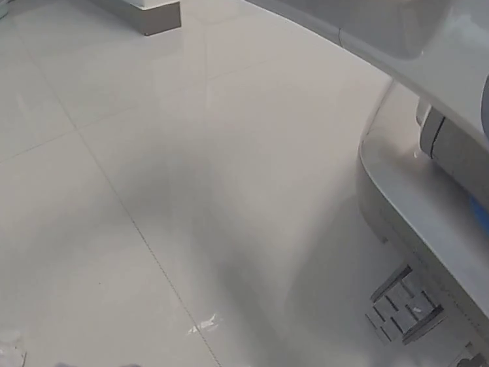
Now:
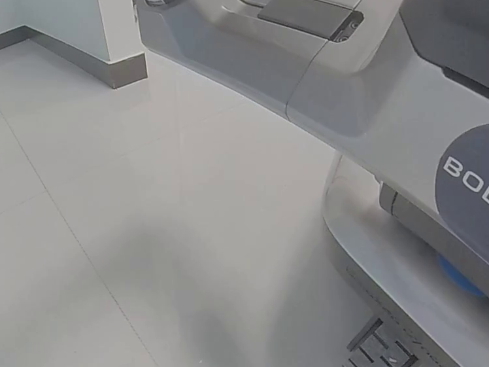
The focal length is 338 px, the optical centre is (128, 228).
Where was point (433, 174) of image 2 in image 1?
[479, 93]
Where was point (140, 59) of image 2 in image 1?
[175, 6]
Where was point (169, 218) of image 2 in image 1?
[199, 162]
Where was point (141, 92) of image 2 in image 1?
[173, 41]
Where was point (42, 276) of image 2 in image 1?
[69, 210]
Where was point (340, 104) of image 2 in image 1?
[392, 29]
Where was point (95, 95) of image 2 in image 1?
[127, 42]
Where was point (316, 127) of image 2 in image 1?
[367, 50]
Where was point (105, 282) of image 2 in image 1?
[132, 219]
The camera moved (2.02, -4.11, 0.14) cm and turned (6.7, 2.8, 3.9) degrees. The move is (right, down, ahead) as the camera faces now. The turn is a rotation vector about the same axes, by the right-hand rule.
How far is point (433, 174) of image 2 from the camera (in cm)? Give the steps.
Same point in image 1: (479, 93)
Lens distortion: too large to triangulate
Estimated depth ≈ 13.8 cm
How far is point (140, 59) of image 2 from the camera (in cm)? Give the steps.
Same point in image 1: (175, 6)
Lens distortion: too large to triangulate
Estimated depth ≈ 108.2 cm
